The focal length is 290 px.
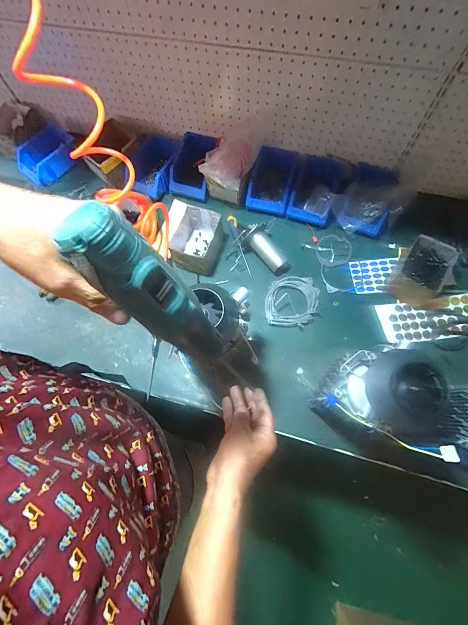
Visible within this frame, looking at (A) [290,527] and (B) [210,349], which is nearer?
(B) [210,349]

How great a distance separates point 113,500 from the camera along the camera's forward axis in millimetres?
240

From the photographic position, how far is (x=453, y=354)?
708 millimetres

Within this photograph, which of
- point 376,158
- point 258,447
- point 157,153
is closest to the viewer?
point 258,447

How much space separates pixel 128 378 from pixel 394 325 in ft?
2.225

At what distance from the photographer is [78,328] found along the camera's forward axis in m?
0.774

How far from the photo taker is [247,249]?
2.684ft

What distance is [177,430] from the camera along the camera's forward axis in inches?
28.57

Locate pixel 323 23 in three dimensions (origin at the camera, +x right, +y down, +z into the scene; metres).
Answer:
(0.174, -0.559, 0.557)

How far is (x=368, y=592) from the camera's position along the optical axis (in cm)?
108.7

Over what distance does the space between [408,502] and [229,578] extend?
123.3 cm

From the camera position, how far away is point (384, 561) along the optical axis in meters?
1.118

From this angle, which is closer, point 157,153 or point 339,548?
point 157,153

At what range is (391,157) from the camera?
77.2 cm

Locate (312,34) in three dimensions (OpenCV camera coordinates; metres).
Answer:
(0.156, -0.552, 0.572)

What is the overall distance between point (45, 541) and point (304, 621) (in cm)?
140.3

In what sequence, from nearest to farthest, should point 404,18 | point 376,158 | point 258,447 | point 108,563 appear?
point 108,563
point 258,447
point 404,18
point 376,158

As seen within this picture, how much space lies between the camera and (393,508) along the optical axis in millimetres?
1194

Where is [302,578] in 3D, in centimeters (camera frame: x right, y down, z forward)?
(26.8, 104.3, 113.3)

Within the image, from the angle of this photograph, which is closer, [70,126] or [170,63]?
[170,63]

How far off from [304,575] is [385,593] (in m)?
0.296

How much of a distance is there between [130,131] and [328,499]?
1637 millimetres
